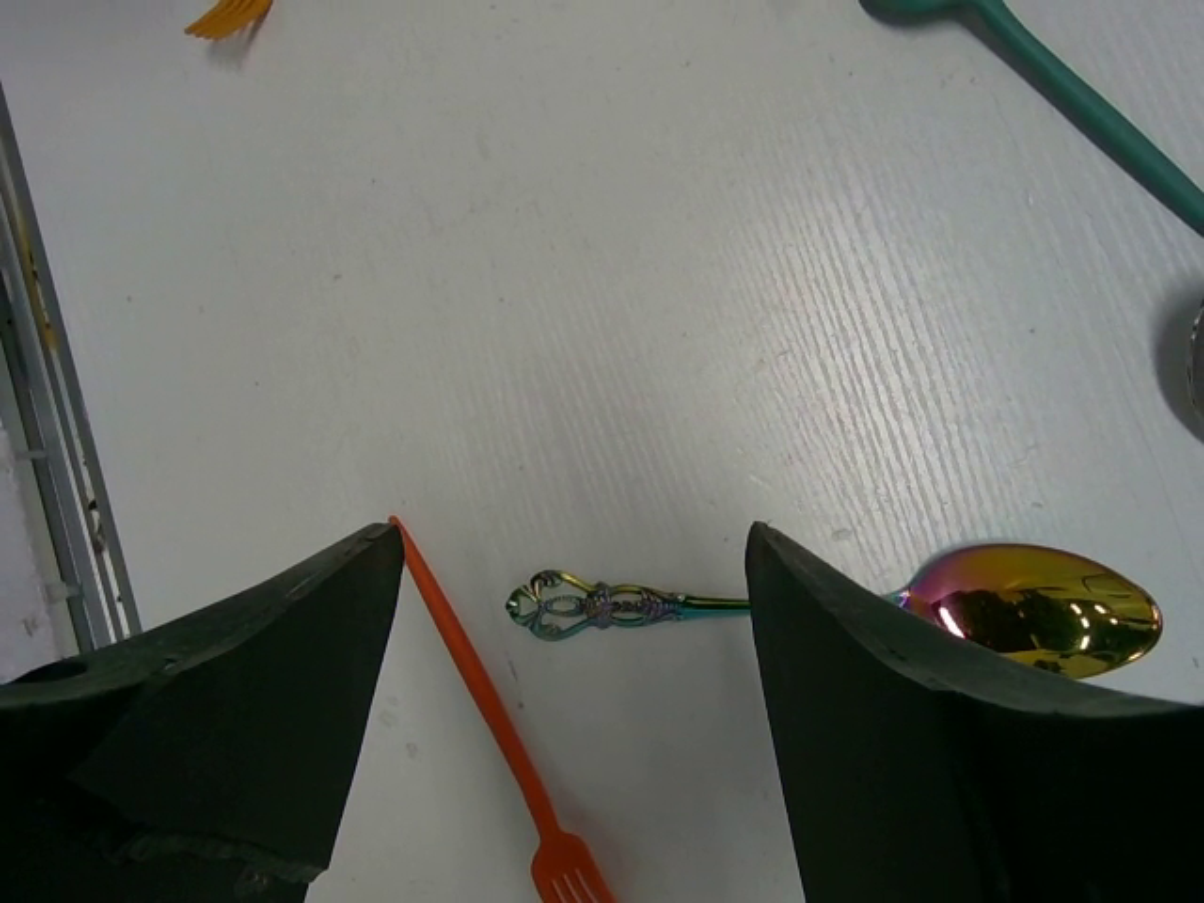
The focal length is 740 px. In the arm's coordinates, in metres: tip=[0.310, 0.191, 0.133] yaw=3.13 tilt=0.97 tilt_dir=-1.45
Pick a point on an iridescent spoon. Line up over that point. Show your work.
Iridescent spoon: at (1026, 606)
Going straight down, the gripper lands at: (651, 531)
Error right in the picture ≈ 0.117 m
Error up in the picture ≈ -0.021 m
Picture right, in the arm's axes = (cos(yaw), sin(yaw)) = (cos(3.13), sin(3.13)) = (-1.000, 0.012)
Picture up, in the arm's axes = (-sin(yaw), cos(yaw)) = (-0.012, -1.000)
Move = error right × picture right + error up × picture up = 0.117 × (-1.000, 0.012) + (-0.021) × (-0.012, -1.000) = (-0.117, 0.022) m
Target = tip + move = (0.310, 0.191) + (-0.117, 0.022) = (0.193, 0.213) m
Distance to move = √((-0.117)² + 0.022²) = 0.119 m
Lined up already (within 0.02 m)? 0.119 ≥ 0.02, so no
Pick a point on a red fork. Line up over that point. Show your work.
Red fork: at (471, 687)
Going straight down, the gripper lands at: (651, 531)
Error right in the picture ≈ -0.068 m
Error up in the picture ≈ -0.059 m
Picture right, in the arm's axes = (cos(yaw), sin(yaw)) = (cos(3.13), sin(3.13)) = (-1.000, 0.012)
Picture up, in the arm's axes = (-sin(yaw), cos(yaw)) = (-0.012, -1.000)
Move = error right × picture right + error up × picture up = -0.068 × (-1.000, 0.012) + (-0.059) × (-0.012, -1.000) = (0.069, 0.058) m
Target = tip + move = (0.310, 0.191) + (0.069, 0.058) = (0.379, 0.249) m
Distance to move = √(0.069² + 0.058²) = 0.090 m
Lined up already (within 0.02 m)? 0.090 ≥ 0.02, so no
